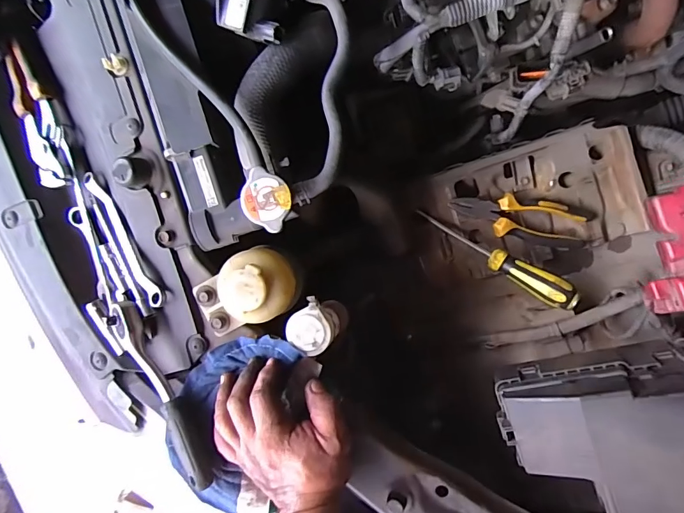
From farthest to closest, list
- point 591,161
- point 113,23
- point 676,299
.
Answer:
1. point 591,161
2. point 113,23
3. point 676,299

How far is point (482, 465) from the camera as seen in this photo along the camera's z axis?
49.5 centimetres

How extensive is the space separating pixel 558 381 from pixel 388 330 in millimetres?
224

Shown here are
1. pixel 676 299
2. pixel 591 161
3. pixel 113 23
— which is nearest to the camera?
pixel 676 299

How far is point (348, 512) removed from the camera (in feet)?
1.34

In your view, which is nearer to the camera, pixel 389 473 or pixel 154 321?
pixel 389 473

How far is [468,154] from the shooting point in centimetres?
62.2

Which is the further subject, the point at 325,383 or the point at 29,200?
the point at 29,200

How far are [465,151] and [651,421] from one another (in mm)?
401

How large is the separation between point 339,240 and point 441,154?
8.13 inches

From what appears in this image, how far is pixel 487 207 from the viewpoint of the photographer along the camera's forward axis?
0.56m

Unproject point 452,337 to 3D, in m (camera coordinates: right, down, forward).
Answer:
(0.148, 0.109, 0.582)

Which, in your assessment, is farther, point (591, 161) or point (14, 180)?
point (591, 161)

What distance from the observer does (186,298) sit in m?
0.44

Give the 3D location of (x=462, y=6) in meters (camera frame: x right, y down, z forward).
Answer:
(0.104, -0.215, 0.372)

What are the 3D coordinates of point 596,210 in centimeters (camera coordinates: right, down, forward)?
(32.6, -5.9, 55.8)

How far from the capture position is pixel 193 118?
39.6cm

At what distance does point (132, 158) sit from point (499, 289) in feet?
1.55

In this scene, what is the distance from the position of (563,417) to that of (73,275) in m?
0.51

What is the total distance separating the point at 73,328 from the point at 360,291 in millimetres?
328

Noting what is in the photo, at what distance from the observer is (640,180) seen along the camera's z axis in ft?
1.78

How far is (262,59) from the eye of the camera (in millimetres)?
405

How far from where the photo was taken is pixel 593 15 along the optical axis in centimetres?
46.0
